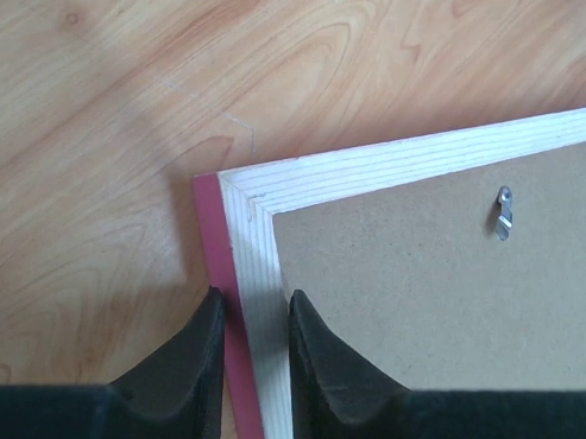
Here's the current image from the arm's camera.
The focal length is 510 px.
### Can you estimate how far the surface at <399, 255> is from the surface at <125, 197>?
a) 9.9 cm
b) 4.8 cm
a

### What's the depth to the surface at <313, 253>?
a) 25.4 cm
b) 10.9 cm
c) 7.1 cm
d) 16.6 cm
d

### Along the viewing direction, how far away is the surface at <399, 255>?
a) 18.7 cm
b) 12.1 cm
a

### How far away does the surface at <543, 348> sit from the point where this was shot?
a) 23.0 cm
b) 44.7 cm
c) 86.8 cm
a

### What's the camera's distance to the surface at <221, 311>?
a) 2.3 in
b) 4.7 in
b

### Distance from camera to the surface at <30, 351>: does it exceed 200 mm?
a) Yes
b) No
b

